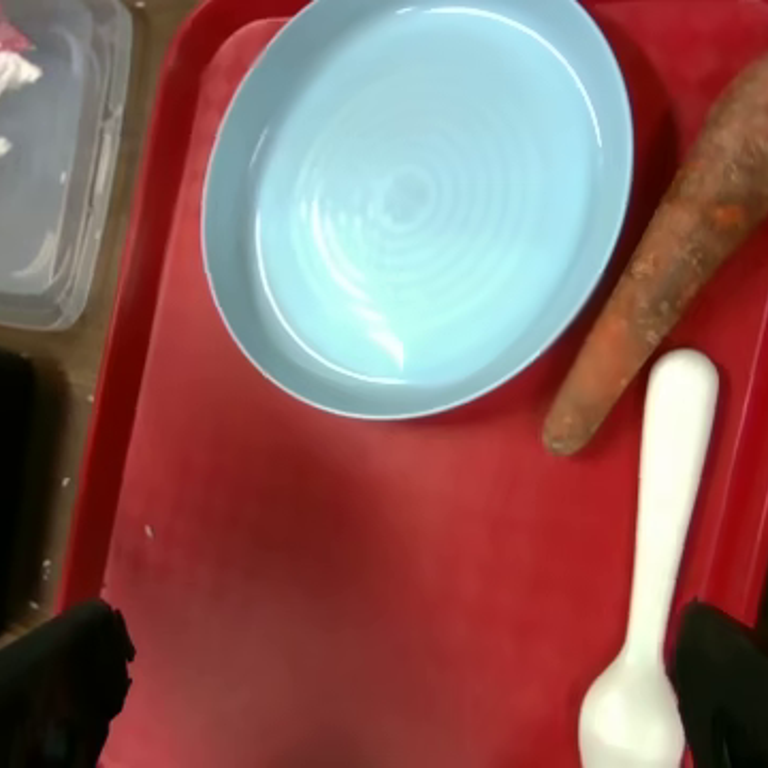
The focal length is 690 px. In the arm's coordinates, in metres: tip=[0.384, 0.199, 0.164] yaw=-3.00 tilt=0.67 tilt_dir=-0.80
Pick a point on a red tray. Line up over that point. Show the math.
Red tray: at (254, 577)
Where the gripper would land: (594, 522)
Offset right in the picture ≈ -0.151 m
Offset up in the picture ≈ -0.033 m
Picture right, in the arm's axes = (cos(yaw), sin(yaw)) = (cos(-3.00), sin(-3.00)) = (-0.990, -0.141)
Picture up, in the arm's axes = (-sin(yaw), cos(yaw)) = (0.141, -0.990)
Move = offset right × picture right + offset up × picture up = -0.151 × (-0.990, -0.141) + (-0.033) × (0.141, -0.990) = (0.145, 0.054) m
Goal = tip + move = (0.384, 0.199) + (0.145, 0.054) = (0.529, 0.253) m
Distance to move = √(0.145² + 0.054²) = 0.155 m
Lined up before the move (within 0.02 m)? 0.155 ≥ 0.02, so no
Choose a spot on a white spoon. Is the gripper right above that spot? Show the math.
White spoon: at (656, 557)
Where the gripper would land: (594, 522)
Offset right in the picture ≈ 0.021 m
Offset up in the picture ≈ -0.010 m
Picture right, in the arm's axes = (cos(yaw), sin(yaw)) = (cos(-3.00), sin(-3.00)) = (-0.990, -0.141)
Picture up, in the arm's axes = (-sin(yaw), cos(yaw)) = (0.141, -0.990)
Move = offset right × picture right + offset up × picture up = 0.021 × (-0.990, -0.141) + (-0.010) × (0.141, -0.990) = (-0.022, 0.007) m
Goal = tip + move = (0.384, 0.199) + (-0.022, 0.007) = (0.362, 0.206) m
Distance to move = √((-0.022)² + 0.007²) = 0.023 m
Lined up (within 0.02 m)? 0.023 ≥ 0.02, so no
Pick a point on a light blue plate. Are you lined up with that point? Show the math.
Light blue plate: at (419, 203)
Where the gripper would land: (594, 522)
Offset right in the picture ≈ -0.068 m
Offset up in the picture ≈ 0.126 m
Picture right, in the arm's axes = (cos(yaw), sin(yaw)) = (cos(-3.00), sin(-3.00)) = (-0.990, -0.141)
Picture up, in the arm's axes = (-sin(yaw), cos(yaw)) = (0.141, -0.990)
Move = offset right × picture right + offset up × picture up = -0.068 × (-0.990, -0.141) + 0.126 × (0.141, -0.990) = (0.085, -0.115) m
Goal = tip + move = (0.384, 0.199) + (0.085, -0.115) = (0.469, 0.084) m
Distance to move = √(0.085² + (-0.115)²) = 0.143 m
Lined up (within 0.02 m)? 0.143 ≥ 0.02, so no
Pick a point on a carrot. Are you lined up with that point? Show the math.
Carrot: at (702, 235)
Where the gripper would land: (594, 522)
Offset right in the picture ≈ 0.038 m
Offset up in the picture ≈ 0.092 m
Picture right, in the arm's axes = (cos(yaw), sin(yaw)) = (cos(-3.00), sin(-3.00)) = (-0.990, -0.141)
Picture up, in the arm's axes = (-sin(yaw), cos(yaw)) = (0.141, -0.990)
Move = offset right × picture right + offset up × picture up = 0.038 × (-0.990, -0.141) + 0.092 × (0.141, -0.990) = (-0.025, -0.096) m
Goal = tip + move = (0.384, 0.199) + (-0.025, -0.096) = (0.359, 0.103) m
Distance to move = √((-0.025)² + (-0.096)²) = 0.099 m
Lined up (within 0.02 m)? 0.099 ≥ 0.02, so no
